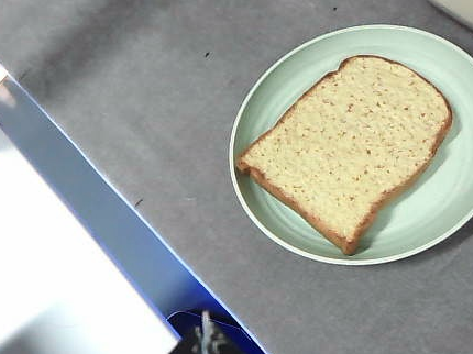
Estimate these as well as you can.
Question: If you push the bread near [356, 140] toward the centre of the photo, on which side of it are you, right or left?
Answer: Right.

Question: Which side edge, left or right, would the bread near [356, 140] leave the frame through if it took the longest horizontal path out?
Answer: Left.

